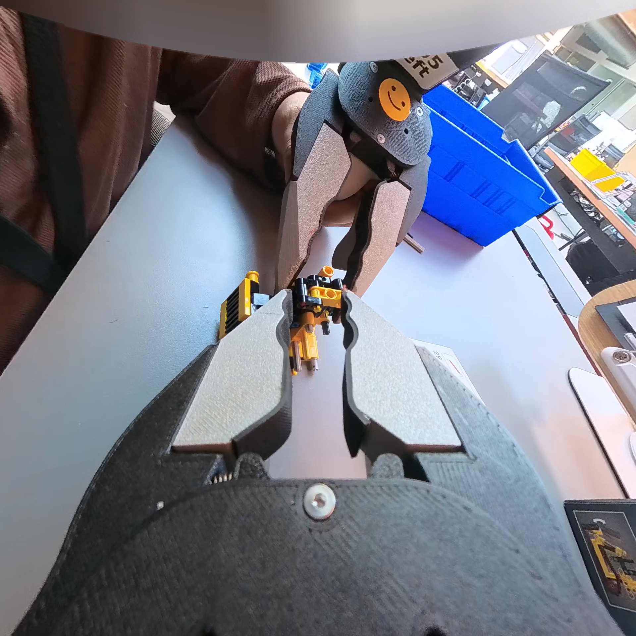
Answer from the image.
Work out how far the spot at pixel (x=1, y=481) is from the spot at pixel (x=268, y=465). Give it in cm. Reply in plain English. It's about 10.6 centimetres.
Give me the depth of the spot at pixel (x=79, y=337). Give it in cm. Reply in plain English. Depth: 13.8 centimetres.
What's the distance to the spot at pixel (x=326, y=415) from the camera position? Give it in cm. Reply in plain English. Close to 17.4 centimetres.
